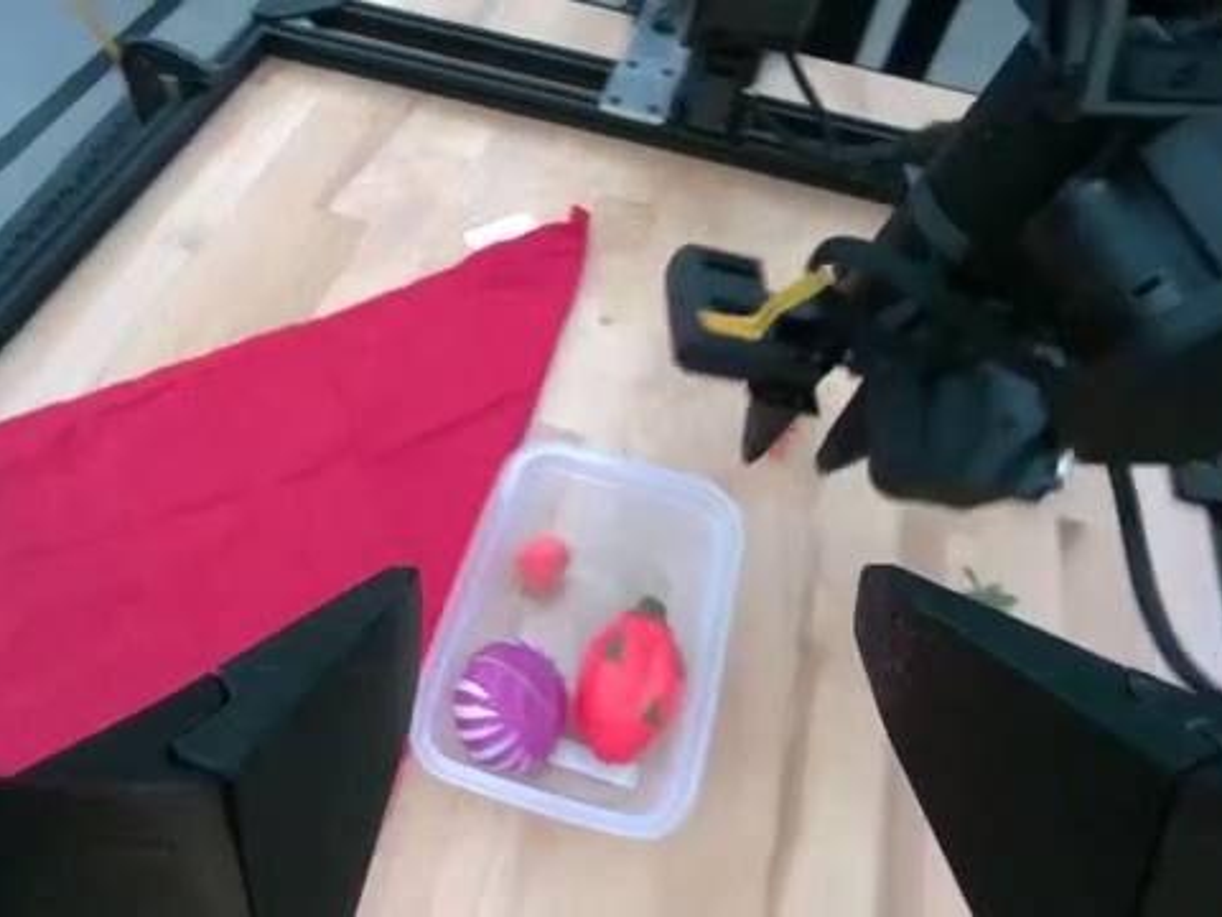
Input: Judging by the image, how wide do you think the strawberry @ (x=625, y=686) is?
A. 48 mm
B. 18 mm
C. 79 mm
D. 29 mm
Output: A
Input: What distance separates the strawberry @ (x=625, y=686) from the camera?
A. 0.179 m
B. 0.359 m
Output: B
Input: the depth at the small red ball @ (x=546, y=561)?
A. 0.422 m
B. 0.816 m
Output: A
